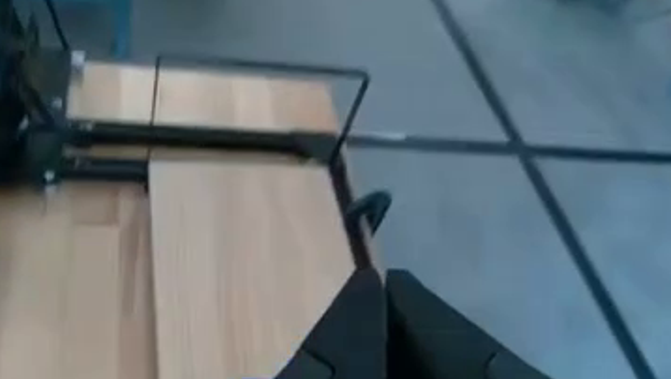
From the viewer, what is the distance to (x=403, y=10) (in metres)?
2.93

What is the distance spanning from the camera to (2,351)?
50.0 cm

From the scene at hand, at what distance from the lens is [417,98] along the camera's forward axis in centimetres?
246.0

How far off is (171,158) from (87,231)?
0.13m

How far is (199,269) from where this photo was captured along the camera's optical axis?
559 millimetres

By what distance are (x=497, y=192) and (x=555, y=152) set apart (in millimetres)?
436

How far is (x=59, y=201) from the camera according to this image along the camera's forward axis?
61.5 centimetres

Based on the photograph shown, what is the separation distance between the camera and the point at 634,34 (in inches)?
136.09

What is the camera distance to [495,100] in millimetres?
2623

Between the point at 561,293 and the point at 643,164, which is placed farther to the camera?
the point at 643,164

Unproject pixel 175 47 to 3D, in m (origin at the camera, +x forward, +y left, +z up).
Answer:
(2.229, 0.595, 0.523)

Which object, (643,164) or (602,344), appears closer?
(602,344)

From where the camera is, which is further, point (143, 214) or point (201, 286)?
point (143, 214)

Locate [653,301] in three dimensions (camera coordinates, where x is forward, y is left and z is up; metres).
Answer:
(2.048, -1.065, -0.375)

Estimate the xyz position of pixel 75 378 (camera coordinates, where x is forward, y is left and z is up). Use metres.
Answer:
(0.504, 0.222, -0.161)

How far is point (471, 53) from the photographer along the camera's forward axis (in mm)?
2827

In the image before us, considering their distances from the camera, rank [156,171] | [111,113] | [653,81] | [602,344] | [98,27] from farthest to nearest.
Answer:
[653,81], [98,27], [602,344], [111,113], [156,171]

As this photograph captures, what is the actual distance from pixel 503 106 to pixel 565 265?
2.724ft

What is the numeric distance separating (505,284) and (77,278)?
5.123 ft

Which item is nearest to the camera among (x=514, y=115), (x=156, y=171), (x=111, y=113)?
(x=156, y=171)

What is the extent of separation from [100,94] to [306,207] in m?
0.30

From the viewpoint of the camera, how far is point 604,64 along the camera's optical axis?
10.235 feet

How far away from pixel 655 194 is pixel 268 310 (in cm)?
235.9
